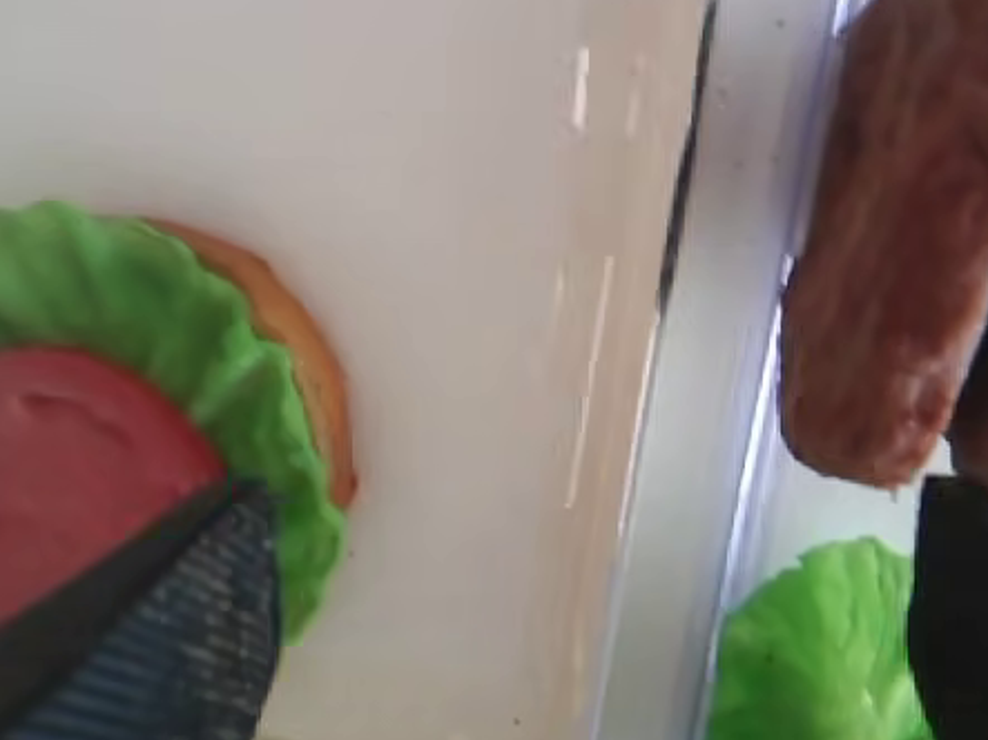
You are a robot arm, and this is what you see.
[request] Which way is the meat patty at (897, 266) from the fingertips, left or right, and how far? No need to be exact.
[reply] right by 4 centimeters
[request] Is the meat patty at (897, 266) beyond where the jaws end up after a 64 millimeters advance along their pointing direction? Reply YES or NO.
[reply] NO
